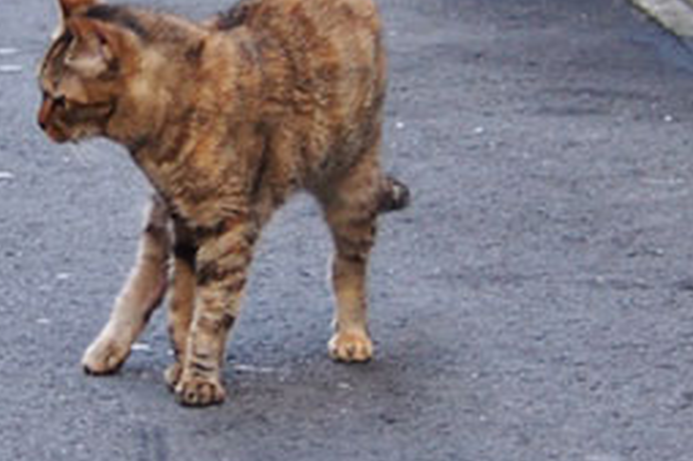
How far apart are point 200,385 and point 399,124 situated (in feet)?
8.55

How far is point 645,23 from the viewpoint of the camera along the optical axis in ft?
32.6

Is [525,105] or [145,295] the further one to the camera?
[525,105]

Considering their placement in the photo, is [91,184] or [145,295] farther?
[91,184]

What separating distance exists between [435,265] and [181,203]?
4.27 ft

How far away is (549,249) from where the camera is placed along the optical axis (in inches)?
287

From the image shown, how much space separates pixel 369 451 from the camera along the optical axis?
5.84 metres

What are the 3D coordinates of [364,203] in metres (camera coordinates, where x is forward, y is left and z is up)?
(6.46, -0.04, 0.06)

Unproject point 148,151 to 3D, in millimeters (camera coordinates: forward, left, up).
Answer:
(5970, 376, 151)

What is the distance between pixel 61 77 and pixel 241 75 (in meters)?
0.38

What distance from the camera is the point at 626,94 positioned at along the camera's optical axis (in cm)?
894

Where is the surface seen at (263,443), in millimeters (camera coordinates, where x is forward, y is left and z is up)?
(5877, 155, -398)

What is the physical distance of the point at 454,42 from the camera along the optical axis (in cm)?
965

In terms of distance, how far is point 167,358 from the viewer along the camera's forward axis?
6.44m

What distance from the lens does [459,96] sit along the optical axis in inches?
351

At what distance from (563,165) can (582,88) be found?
36.6 inches

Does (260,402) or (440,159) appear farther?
(440,159)

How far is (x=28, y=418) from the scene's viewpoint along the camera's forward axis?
598 centimetres

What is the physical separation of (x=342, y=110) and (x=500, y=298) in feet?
2.72

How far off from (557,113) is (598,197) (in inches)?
38.5

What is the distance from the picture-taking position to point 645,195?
308 inches
